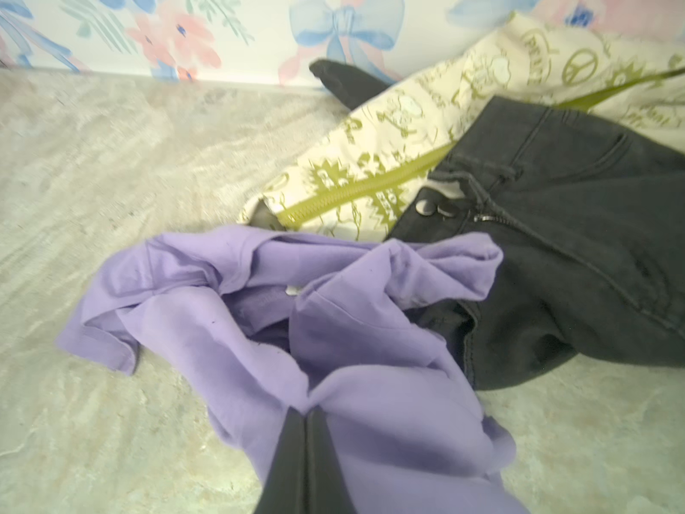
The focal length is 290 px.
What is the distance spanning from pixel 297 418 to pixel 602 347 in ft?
0.798

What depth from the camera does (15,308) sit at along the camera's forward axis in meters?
0.305

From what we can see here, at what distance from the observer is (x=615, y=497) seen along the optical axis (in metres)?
0.266

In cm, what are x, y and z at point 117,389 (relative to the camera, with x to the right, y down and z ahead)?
(-24.1, 13.3, 27.9)

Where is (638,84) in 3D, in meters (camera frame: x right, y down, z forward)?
(0.273, -0.151, 0.310)

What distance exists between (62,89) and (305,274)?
569 millimetres

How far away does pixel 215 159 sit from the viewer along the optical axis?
382mm

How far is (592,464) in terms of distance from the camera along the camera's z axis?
274mm

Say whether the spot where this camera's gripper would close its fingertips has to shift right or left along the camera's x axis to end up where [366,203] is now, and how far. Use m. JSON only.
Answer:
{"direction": "right", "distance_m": 0.032}

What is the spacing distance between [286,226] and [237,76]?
347 millimetres

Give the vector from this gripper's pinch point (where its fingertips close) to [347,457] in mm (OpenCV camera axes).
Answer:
(15, 12, 4)

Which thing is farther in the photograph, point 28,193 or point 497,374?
point 28,193

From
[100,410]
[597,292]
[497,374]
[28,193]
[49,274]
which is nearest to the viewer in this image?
[597,292]

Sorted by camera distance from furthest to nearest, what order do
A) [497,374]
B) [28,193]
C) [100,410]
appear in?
1. [28,193]
2. [100,410]
3. [497,374]

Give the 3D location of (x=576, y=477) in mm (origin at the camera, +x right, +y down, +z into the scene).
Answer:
(193, 173, 270)

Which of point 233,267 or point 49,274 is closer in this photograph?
point 233,267

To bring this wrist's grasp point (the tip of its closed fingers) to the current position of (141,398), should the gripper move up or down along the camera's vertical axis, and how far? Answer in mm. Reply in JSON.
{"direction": "down", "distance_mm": 89}

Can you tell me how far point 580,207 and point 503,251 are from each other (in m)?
0.066

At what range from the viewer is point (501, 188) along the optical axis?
264mm

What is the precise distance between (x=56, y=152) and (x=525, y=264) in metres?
0.608

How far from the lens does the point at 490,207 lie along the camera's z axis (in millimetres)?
238

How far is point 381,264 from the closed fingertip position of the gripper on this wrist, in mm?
102

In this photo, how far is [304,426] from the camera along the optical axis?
3.16 inches

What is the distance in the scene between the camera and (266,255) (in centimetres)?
22.7

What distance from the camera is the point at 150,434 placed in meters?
0.267

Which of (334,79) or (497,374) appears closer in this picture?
(497,374)

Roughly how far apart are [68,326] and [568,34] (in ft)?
1.952
